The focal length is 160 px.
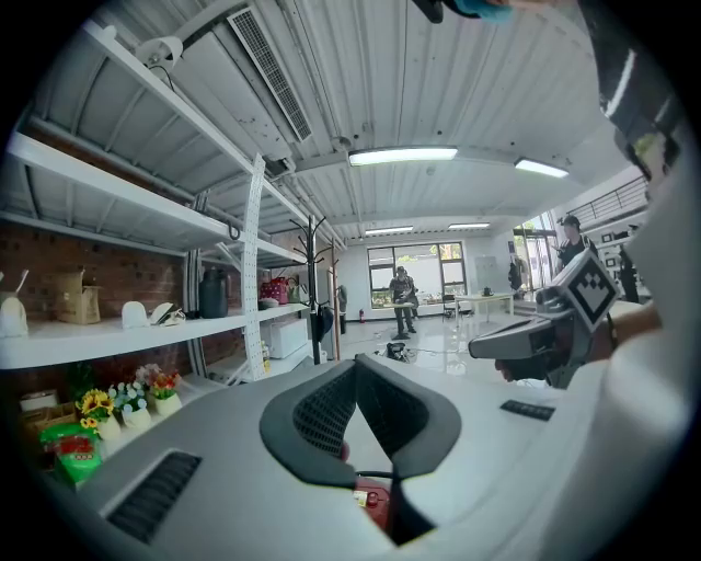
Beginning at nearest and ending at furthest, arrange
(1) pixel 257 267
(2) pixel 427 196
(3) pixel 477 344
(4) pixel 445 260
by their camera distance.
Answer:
1. (3) pixel 477 344
2. (1) pixel 257 267
3. (2) pixel 427 196
4. (4) pixel 445 260

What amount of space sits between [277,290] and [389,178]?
2.423 m

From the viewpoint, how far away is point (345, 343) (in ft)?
10.965

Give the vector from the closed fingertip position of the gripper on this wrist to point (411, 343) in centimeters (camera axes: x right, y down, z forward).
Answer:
(113.2, 119.3, 285.9)

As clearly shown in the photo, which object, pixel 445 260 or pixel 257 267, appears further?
pixel 445 260

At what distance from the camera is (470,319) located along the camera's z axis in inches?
162.80

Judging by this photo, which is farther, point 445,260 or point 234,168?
point 445,260

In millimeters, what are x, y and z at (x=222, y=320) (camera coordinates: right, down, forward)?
(-540, 174, 578)

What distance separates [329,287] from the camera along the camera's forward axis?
2542 mm

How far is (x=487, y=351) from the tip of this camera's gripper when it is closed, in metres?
0.166

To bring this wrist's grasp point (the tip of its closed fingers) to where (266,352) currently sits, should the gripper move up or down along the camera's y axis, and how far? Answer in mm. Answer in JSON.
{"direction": "down", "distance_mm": 427}

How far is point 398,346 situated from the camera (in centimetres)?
245.0

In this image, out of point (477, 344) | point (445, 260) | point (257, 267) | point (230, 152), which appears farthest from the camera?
point (445, 260)

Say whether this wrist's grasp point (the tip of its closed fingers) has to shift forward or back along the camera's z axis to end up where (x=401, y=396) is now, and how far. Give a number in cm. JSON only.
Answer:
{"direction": "back", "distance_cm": 5.0}

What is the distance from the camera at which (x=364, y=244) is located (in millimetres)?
5417

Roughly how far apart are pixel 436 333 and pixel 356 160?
3.582m

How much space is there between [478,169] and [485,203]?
155.8cm

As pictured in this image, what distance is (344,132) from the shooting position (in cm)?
150.1

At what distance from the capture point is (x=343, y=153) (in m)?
1.776

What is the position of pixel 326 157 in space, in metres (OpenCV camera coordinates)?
(-0.318, -1.544, 1.805)

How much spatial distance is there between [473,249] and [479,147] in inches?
164.92

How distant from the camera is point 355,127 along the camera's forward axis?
1.445 m

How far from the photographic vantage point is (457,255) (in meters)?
5.065

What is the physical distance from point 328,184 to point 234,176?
1995mm

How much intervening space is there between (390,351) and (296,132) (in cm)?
292.6

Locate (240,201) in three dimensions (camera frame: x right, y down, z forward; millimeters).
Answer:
(-886, -620, 1096)
